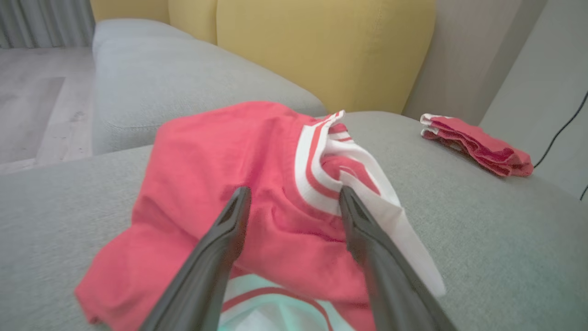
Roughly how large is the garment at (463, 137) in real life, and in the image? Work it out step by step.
Actual size ~ 20.8 cm
Opposite edges: (421, 116), (531, 173)
Size in the image = sqrt((531 - 421)**2 + (173 - 116)**2) = 124 px
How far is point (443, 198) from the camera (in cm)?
26.0
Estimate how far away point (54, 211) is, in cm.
16.9
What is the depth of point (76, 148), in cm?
87.9
